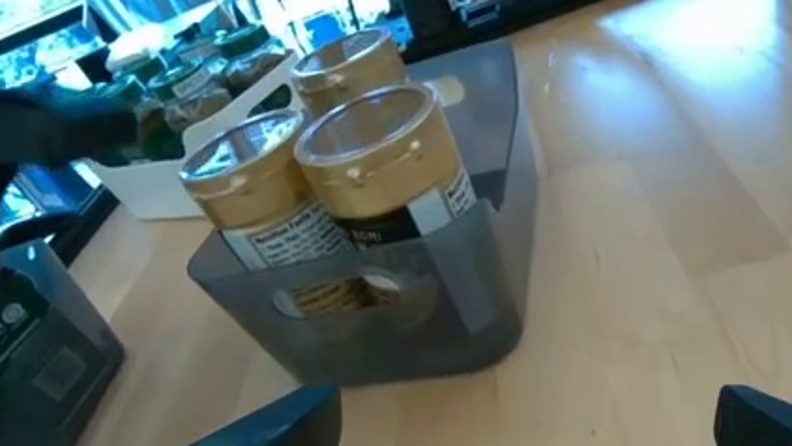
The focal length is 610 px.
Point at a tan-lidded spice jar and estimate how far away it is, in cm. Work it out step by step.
Position in the image: (354, 64)
Opposite edges: (295, 90), (398, 49)
Span in the image = √((398 - 295)² + (90 - 49)²) = 111 px
Actual span ≈ 5.6 cm
Distance = focal length × actual span / span in the image = 610 × 5.6 / 111 = 30.8 cm
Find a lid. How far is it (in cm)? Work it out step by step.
Position in the image: (248, 38)
Opposite edges: (219, 49), (267, 32)
Span in the image = √((267 - 219)² + (49 - 32)²) = 51 px
Actual span ≈ 4.0 cm
Distance = focal length × actual span / span in the image = 610 × 4.0 / 51 = 47.8 cm
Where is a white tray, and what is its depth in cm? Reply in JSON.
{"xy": [146, 188], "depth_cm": 50.8}
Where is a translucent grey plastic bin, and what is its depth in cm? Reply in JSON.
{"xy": [446, 330], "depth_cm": 25.8}
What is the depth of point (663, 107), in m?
0.395
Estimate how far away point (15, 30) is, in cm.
259.0
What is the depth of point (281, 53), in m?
0.485
